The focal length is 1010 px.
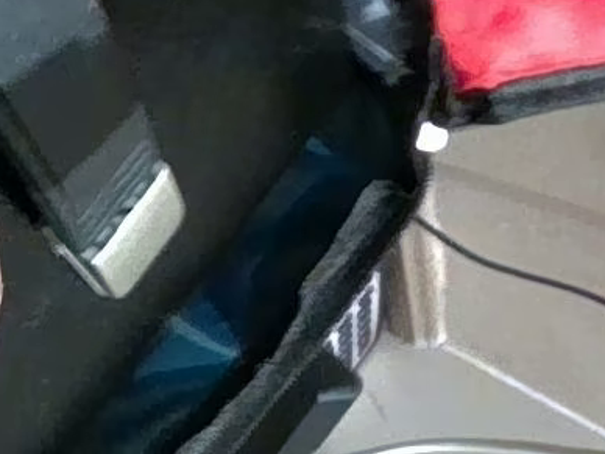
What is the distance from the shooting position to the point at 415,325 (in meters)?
0.725

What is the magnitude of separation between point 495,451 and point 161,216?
20.15 inches

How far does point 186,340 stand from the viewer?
0.261 metres

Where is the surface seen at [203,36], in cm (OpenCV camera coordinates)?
(-2.0, -3.9, 21.3)

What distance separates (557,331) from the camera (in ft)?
2.002

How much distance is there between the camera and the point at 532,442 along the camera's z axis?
0.673 meters

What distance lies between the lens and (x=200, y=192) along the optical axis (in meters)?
0.241

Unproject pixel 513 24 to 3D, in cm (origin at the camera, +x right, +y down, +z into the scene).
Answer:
(5.5, -5.2, 26.7)

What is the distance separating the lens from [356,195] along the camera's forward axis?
283mm

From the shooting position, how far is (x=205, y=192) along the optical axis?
24.3 centimetres

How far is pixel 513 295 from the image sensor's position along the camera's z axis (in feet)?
2.013

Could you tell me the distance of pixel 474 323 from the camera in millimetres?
672

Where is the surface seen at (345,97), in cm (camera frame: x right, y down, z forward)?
(1.2, -3.4, 27.6)
